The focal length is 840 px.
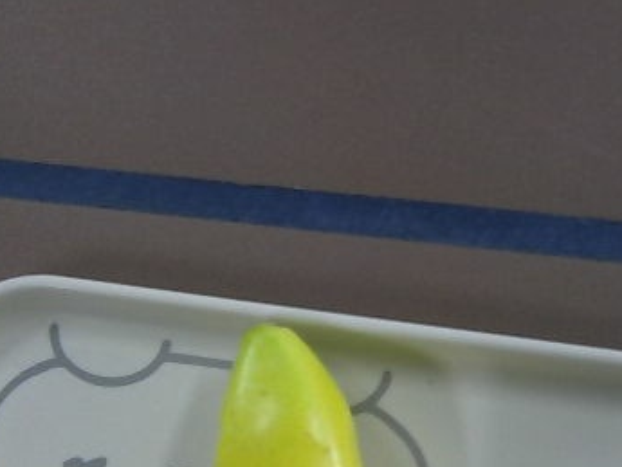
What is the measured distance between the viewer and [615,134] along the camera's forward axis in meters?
0.199

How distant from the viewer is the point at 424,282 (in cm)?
20.0

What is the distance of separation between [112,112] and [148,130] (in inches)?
0.43

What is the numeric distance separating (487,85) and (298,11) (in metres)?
0.051

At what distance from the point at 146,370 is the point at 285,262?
0.142 feet

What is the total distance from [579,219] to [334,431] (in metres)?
0.078

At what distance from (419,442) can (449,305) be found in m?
0.033

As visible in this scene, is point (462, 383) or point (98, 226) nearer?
point (462, 383)

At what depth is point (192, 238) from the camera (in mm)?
210

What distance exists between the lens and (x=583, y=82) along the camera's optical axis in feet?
0.662

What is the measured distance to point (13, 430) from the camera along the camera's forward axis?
0.207 metres

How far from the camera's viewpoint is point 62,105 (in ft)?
0.724

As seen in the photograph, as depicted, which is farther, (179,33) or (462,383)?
(179,33)

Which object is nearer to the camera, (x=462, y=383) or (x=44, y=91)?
(x=462, y=383)

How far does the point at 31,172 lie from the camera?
0.219 meters

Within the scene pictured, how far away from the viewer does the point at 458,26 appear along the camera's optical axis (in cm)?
20.8

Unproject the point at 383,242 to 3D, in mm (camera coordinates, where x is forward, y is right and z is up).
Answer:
(203, 17, -2)

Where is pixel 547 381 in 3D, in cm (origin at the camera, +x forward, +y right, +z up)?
(19.0, 5.4, -3.4)

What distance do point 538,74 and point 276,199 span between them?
7.0cm

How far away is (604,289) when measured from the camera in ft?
0.636

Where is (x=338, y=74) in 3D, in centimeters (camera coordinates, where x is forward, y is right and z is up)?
(21.1, 0.7, 3.9)
